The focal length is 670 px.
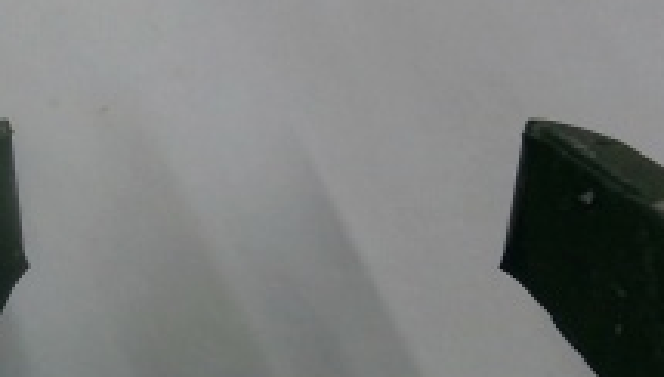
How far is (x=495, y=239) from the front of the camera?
0.154 metres

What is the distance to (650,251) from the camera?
3.10 inches

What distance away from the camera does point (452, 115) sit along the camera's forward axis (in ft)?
0.526

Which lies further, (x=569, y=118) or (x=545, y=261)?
(x=569, y=118)

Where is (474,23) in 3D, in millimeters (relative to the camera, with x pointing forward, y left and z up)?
(170, -34, 41)

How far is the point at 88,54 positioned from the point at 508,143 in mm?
97

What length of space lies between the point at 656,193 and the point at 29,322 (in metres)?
0.103

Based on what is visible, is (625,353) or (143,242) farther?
(143,242)

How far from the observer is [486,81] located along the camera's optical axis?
6.54 inches

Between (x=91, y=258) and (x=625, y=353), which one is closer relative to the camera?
(x=625, y=353)

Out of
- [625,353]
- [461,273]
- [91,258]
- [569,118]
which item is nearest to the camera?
[625,353]

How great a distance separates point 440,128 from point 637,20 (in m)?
0.068

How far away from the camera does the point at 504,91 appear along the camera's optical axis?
167 millimetres

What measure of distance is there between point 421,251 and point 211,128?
52 millimetres

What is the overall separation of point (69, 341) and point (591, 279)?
89 millimetres

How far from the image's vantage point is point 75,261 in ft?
0.414

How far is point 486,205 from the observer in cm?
15.6

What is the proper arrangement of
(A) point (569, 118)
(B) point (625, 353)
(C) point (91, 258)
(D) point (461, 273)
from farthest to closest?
(A) point (569, 118), (D) point (461, 273), (C) point (91, 258), (B) point (625, 353)

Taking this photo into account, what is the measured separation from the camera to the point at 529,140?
0.314 ft

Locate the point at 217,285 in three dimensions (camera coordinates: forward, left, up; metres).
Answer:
(0.133, 0.023, -0.019)

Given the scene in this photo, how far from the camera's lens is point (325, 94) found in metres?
0.152

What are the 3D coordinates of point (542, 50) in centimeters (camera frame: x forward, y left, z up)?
(17.3, -5.1, 3.4)
